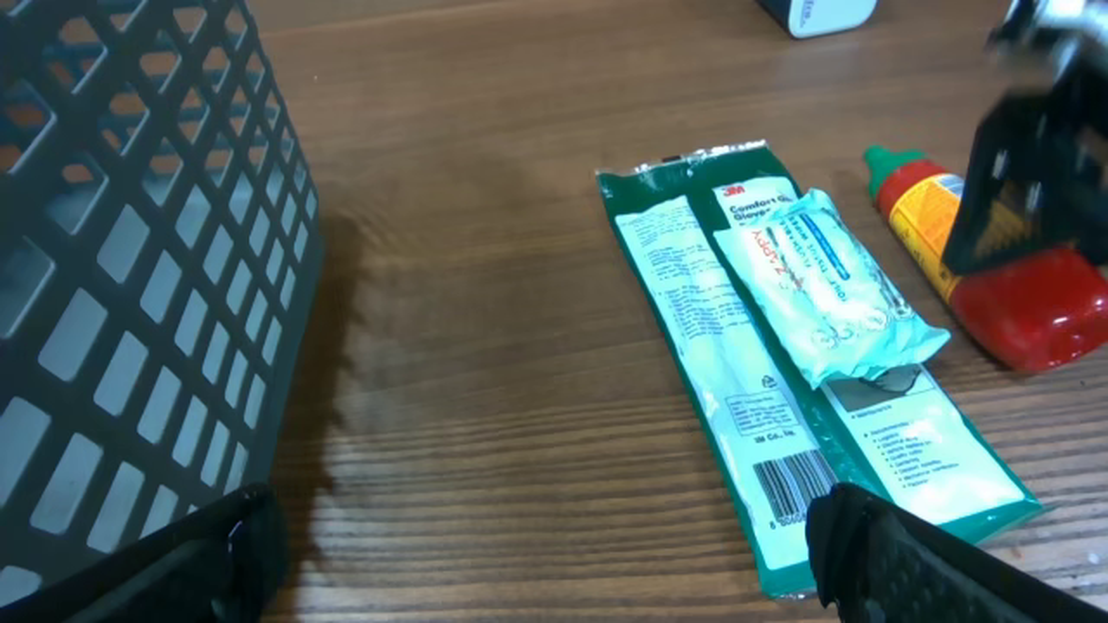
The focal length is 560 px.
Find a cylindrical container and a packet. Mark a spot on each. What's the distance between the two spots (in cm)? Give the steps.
Cylindrical container: pixel (1029, 305), depth ≈ 28.5 cm
Packet: pixel (849, 326), depth ≈ 29.5 cm
Gap across the image ≈ 8.9 cm
Depth gap = 29.5 − 28.5 = 1.0 cm
Straight-line distance = √(gap across the image² + depth gap²) = √(8.9² + 1.0²) = 9.0 cm
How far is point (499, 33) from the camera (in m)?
0.575
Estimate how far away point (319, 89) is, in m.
0.540
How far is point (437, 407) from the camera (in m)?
0.327
